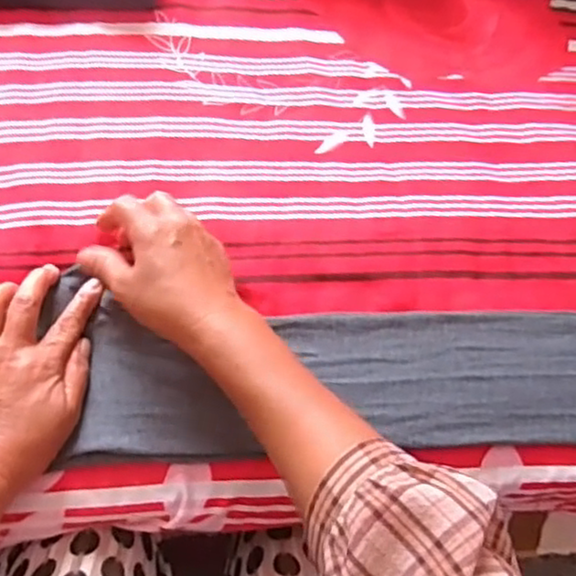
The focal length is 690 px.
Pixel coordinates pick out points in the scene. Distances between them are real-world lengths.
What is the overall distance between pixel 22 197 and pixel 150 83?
16.0 cm

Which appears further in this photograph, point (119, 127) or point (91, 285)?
point (119, 127)

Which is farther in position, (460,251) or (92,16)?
(92,16)

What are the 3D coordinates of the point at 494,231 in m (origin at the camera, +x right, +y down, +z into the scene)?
(0.170, -0.046, 0.590)

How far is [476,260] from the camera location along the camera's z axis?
0.583 metres

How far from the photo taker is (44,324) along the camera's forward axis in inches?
19.87

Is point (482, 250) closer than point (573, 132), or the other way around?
point (482, 250)

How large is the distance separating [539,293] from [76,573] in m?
0.421

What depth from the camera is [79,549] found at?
1.550ft

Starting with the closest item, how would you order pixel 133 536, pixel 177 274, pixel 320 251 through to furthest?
pixel 177 274 → pixel 133 536 → pixel 320 251

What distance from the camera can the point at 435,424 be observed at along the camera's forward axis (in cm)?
51.7

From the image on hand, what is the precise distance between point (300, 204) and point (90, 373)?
0.219 metres

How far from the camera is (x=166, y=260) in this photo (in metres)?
0.459

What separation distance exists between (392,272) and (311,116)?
168 millimetres

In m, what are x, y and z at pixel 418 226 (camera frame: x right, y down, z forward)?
(0.105, -0.050, 0.577)

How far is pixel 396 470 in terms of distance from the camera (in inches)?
14.59

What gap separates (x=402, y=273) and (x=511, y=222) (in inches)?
4.16

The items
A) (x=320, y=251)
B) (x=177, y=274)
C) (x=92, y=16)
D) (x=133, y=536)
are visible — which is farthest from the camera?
(x=92, y=16)

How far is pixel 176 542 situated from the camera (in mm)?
1012

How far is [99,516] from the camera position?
470 mm

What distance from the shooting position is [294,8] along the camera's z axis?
70.3 centimetres

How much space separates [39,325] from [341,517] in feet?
0.893

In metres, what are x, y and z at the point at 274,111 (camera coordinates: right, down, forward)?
(-0.013, -0.158, 0.624)
